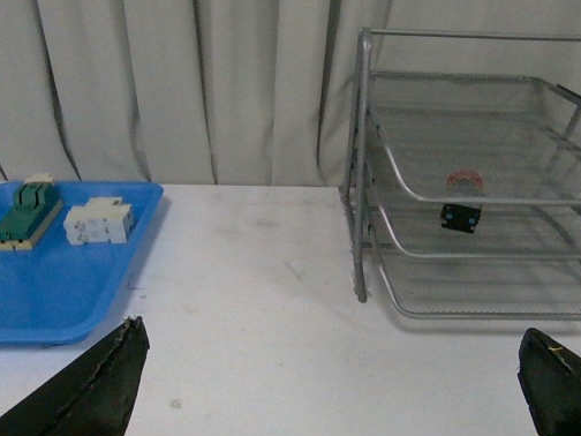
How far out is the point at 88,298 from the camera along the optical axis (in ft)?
1.666

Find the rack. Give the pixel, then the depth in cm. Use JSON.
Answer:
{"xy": [360, 164], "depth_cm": 50.6}

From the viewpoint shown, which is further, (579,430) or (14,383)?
(14,383)

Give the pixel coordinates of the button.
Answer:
(460, 207)

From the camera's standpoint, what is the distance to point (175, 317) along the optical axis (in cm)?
47.8

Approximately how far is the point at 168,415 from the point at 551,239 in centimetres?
53.8

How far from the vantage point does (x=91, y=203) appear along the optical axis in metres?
0.621

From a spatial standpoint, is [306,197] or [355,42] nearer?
[355,42]

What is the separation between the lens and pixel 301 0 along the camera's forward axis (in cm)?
58.0

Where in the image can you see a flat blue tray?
[21,291]

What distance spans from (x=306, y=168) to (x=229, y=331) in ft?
1.058

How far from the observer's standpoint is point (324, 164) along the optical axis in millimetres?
715

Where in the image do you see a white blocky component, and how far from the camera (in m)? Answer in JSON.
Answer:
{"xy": [98, 222], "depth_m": 0.587}

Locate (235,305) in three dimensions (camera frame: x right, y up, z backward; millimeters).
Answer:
(-60, -95, -499)

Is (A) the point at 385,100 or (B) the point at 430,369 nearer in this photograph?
(B) the point at 430,369

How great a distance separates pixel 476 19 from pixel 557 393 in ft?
2.054

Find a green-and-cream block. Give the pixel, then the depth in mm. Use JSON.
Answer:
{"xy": [27, 212], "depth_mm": 605}

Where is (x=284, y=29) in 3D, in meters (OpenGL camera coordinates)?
(-0.008, 0.243, -0.597)

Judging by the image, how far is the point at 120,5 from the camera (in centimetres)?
59.4

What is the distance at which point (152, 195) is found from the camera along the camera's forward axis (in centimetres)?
66.6

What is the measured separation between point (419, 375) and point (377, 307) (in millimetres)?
96

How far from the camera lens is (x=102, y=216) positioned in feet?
1.930
